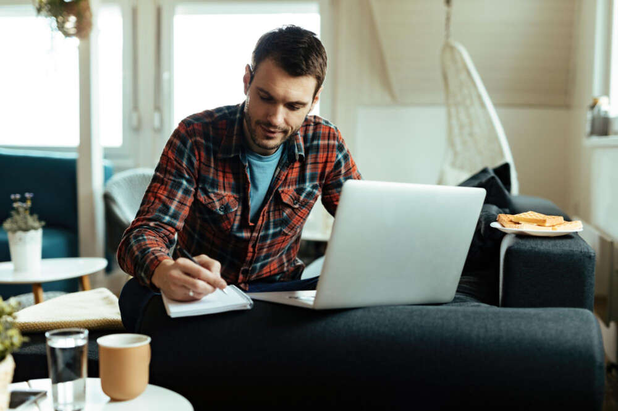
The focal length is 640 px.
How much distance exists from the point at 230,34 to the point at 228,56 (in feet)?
0.45

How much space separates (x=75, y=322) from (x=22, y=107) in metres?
3.37

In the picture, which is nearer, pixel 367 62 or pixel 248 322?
pixel 248 322

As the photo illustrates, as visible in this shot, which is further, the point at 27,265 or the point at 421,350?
the point at 27,265

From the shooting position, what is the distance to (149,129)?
4.10m

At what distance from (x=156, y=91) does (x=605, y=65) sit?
8.58ft

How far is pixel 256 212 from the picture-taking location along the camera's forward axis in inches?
61.0

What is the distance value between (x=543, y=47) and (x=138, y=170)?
241 cm

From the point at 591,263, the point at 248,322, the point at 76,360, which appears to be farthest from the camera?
the point at 591,263

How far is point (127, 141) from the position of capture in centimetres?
412

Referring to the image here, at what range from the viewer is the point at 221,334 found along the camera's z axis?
100 centimetres

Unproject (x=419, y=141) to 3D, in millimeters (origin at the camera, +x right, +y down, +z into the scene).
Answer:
(668, -386, 3850)

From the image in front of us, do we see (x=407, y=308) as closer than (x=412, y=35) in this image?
Yes

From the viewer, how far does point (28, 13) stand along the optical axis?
4215 millimetres

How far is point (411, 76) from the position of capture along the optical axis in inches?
149

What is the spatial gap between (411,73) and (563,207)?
1.20 meters

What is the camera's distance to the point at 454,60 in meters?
3.23

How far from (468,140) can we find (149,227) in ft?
7.47

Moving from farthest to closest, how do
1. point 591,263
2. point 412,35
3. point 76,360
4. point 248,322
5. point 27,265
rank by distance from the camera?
point 412,35 > point 27,265 > point 591,263 > point 248,322 > point 76,360

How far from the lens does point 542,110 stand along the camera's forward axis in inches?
146

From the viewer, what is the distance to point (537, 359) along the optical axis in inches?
36.3

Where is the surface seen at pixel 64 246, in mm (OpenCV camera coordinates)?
(-1276, 213, 3316)

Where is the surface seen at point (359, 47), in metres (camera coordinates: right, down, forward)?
(0.31, -0.96, 3.85)
